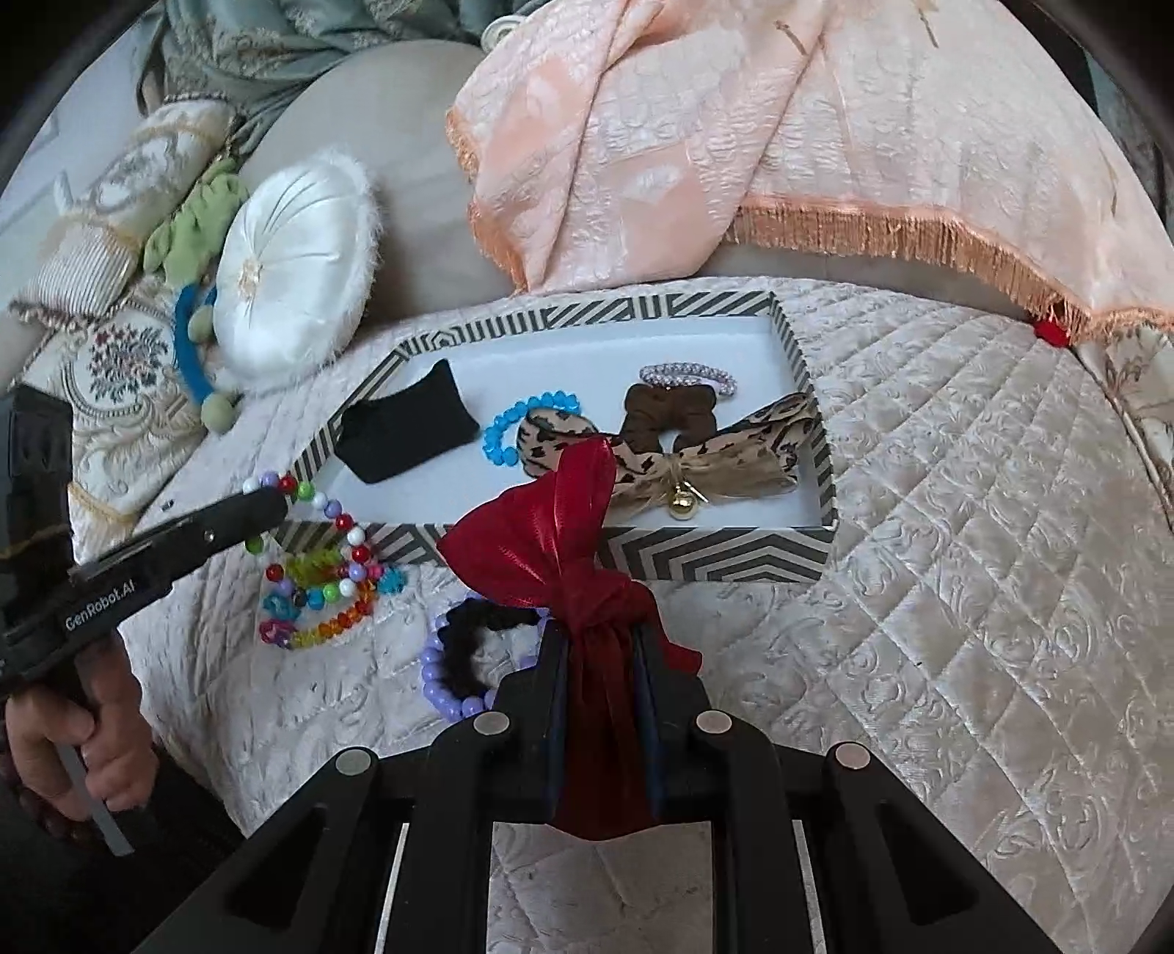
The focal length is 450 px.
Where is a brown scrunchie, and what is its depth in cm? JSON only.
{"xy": [654, 409], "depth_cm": 23.2}
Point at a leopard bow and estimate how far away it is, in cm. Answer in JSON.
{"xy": [752, 459], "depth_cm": 19.4}
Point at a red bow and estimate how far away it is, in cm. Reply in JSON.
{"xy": [527, 544], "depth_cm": 12.4}
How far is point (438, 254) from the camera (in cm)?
52.5
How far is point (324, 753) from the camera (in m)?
0.16
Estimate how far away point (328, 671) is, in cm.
19.1
